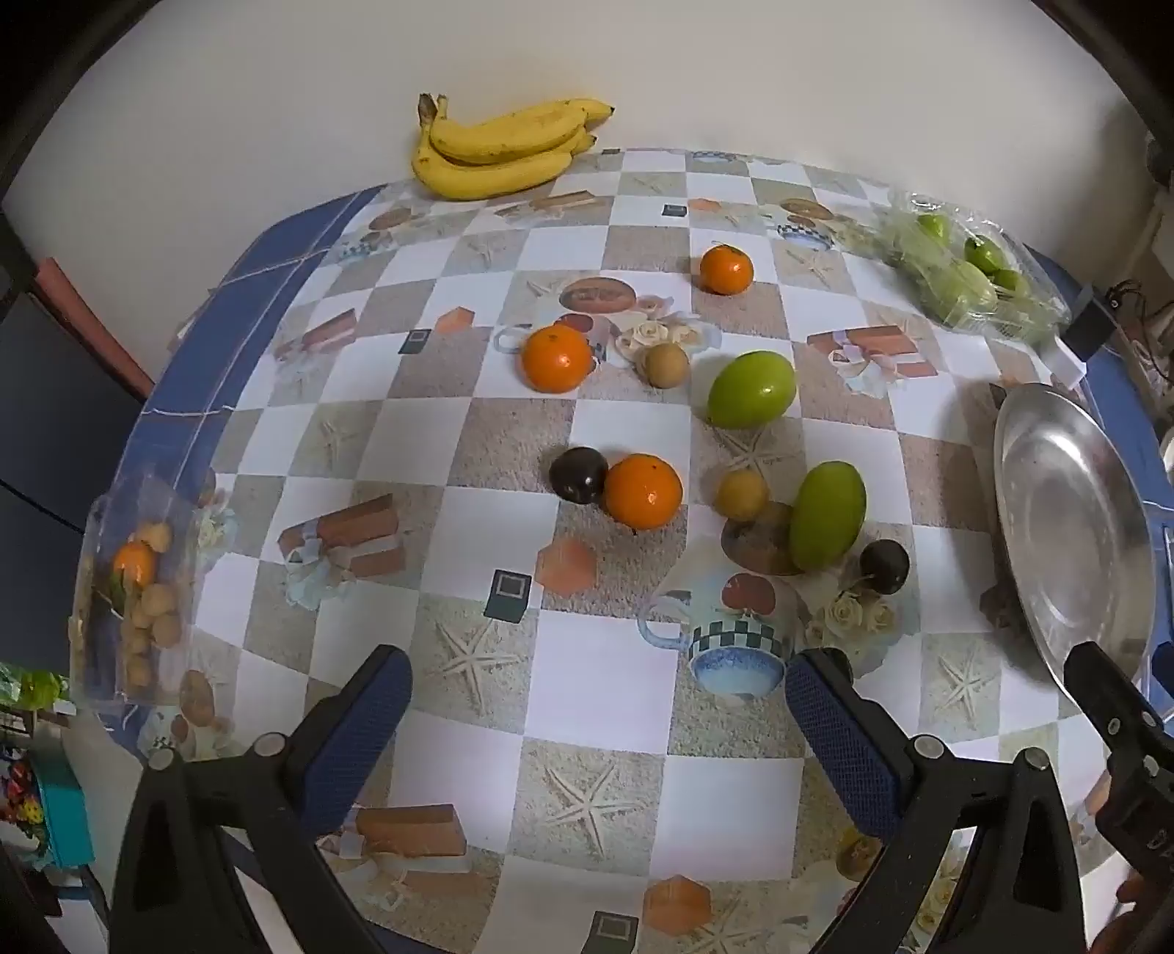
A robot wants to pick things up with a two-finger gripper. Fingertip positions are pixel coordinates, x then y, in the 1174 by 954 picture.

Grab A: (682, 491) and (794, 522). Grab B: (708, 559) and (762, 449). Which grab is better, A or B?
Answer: B

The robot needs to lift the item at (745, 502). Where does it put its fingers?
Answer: [[707, 536], [768, 470]]

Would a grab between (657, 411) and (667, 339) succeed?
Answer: Yes

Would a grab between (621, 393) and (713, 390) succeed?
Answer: No

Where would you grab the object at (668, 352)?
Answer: [[627, 371], [704, 376]]

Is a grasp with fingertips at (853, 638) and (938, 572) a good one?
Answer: No

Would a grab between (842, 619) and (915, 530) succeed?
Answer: Yes

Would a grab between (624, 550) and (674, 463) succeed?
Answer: Yes

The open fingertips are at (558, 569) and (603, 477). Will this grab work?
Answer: No

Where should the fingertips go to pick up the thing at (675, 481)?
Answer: [[585, 501], [700, 502]]

